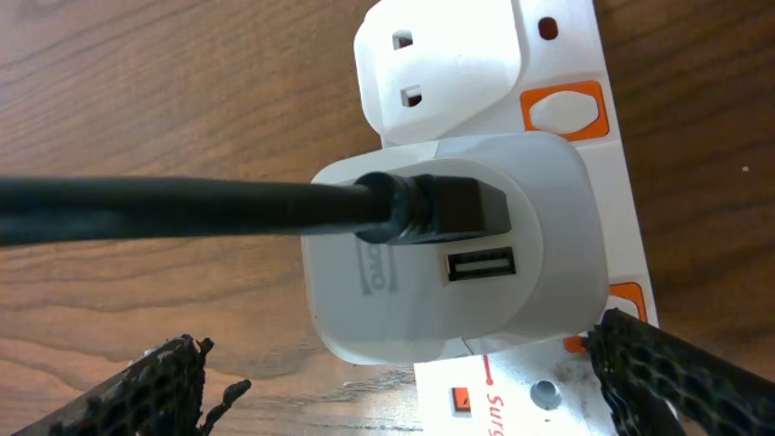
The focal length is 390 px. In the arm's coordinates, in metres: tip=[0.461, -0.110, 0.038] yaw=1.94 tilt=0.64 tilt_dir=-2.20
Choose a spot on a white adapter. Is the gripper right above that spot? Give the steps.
White adapter: pixel (429, 302)
Spot straight below the gripper: (383, 360)
Gap right in the picture: about 0.015 m
Gap up in the picture: about 0.016 m
Picture right, in the arm's axes = (cos(yaw), sin(yaw)) = (cos(1.94), sin(1.94)) = (-0.361, 0.933)
Picture up, in the arm's axes = (-sin(yaw), cos(yaw)) = (-0.933, -0.361)
Move = gap right * picture right + gap up * picture up = 0.015 * (-0.361, 0.933) + 0.016 * (-0.933, -0.361) = (-0.020, 0.008) m
Goal = tip + move = (0.461, -0.110) + (-0.020, 0.008) = (0.441, -0.102) m
Length of the move = sqrt((-0.020)^2 + 0.008^2) = 0.022 m
Lined up (within 0.02 m)? 0.022 >= 0.02, so no
